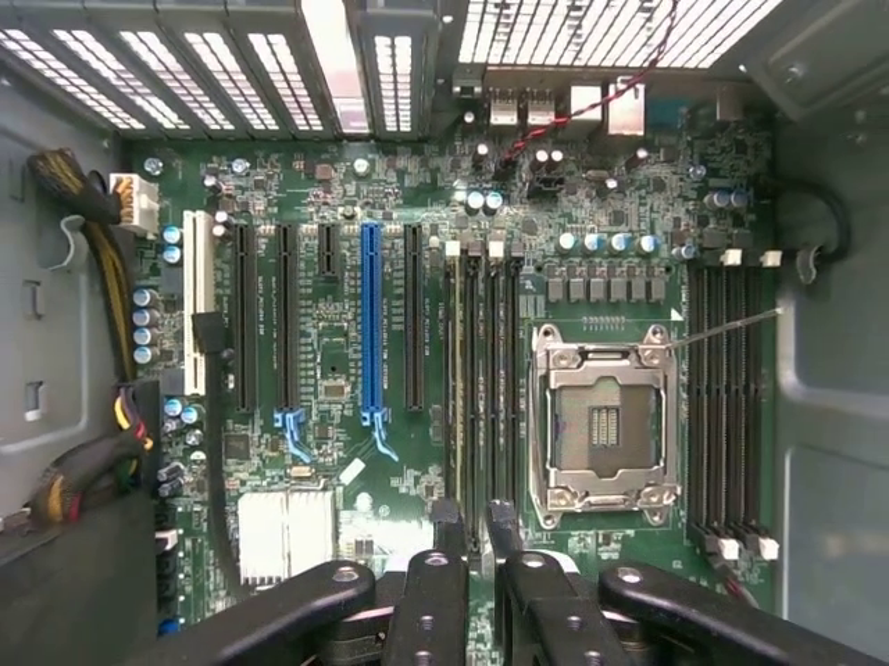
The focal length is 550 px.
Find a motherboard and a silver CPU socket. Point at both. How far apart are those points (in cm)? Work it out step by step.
Motherboard: at (459, 318), depth ≈ 27.0 cm
Silver CPU socket: at (603, 401), depth ≈ 27.5 cm
Difference across the image ≈ 8.4 cm
Depth difference = 27.5 − 27.0 = 0.5 cm
Straight-line distance = √(difference across the image² + depth difference²) = √(8.4² + 0.5²) = 8.4 cm
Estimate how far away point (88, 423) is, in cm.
23.9
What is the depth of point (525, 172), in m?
0.274
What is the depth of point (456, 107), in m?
0.263
